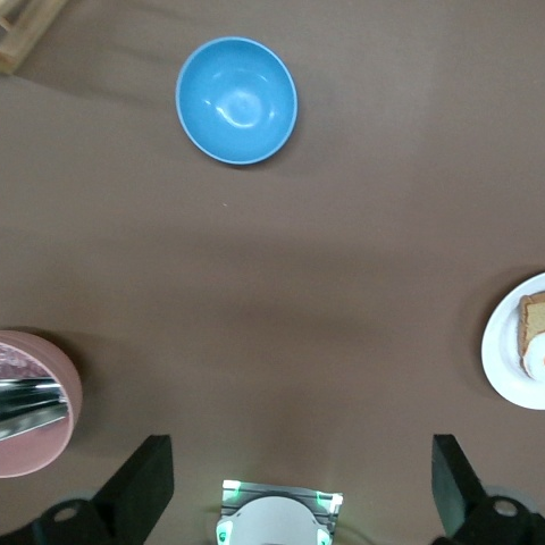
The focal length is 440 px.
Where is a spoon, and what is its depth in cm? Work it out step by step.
Location: (3, 408)
Opposite edges: (15, 380), (16, 434)
Apparent size = sqrt((16 - 15)^2 + (434 - 380)^2) = 54 px
Physical size: about 7.5 cm
Depth = focal length * physical size / apparent size = 440 * 7.5 / 54 = 61.1 cm
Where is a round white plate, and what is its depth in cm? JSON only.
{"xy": [505, 374], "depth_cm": 66.4}
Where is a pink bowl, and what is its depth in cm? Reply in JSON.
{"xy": [26, 453], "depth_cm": 59.1}
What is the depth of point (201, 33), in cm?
52.0
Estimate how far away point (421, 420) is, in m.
0.695
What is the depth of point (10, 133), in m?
0.538
